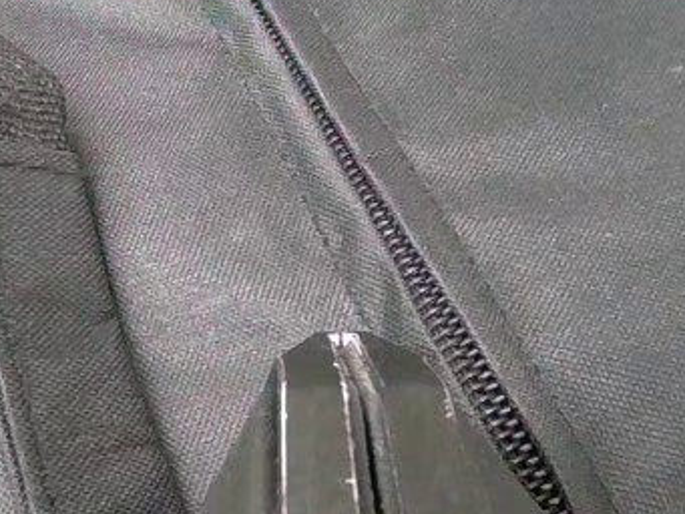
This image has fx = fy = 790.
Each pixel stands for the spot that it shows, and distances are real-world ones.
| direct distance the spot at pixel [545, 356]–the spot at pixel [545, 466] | 15 millimetres |
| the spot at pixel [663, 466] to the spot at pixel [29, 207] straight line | 88 millimetres |
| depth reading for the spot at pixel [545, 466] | 89 millimetres |
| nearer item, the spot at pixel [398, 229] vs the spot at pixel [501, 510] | the spot at pixel [501, 510] |
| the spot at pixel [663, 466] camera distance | 93 millimetres |
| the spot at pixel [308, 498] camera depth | 65 millimetres |
